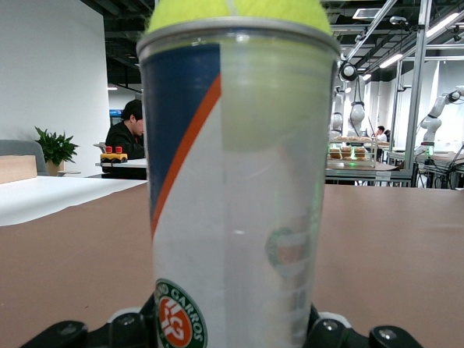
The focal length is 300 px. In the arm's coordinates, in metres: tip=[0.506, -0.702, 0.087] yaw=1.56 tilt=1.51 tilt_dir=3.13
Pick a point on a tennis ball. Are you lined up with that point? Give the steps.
Tennis ball: pixel (170, 12)
Spot straight below the gripper: below the image
Offset right in the image ~ -0.012 m
Offset up in the image ~ -0.067 m, ignoring height (the point only appears above the landing spot because of the viewpoint)
Image right, in the arm's axes = (cos(yaw), sin(yaw)) = (cos(1.56), sin(1.56)) = (0.011, 1.000)
Image up, in the arm's axes = (-sin(yaw), cos(yaw)) = (-1.000, 0.011)
Move = offset right * image right + offset up * image up = -0.012 * (0.011, 1.000) + (-0.067) * (-1.000, 0.011) = (0.067, -0.013) m
Goal = tip + move = (0.506, -0.702) + (0.067, -0.013) = (0.573, -0.715) m
Distance to move = sqrt(0.067**2 + (-0.013)**2) = 0.068 m
Lined up (within 0.02 m)? 0.068 >= 0.02, so no
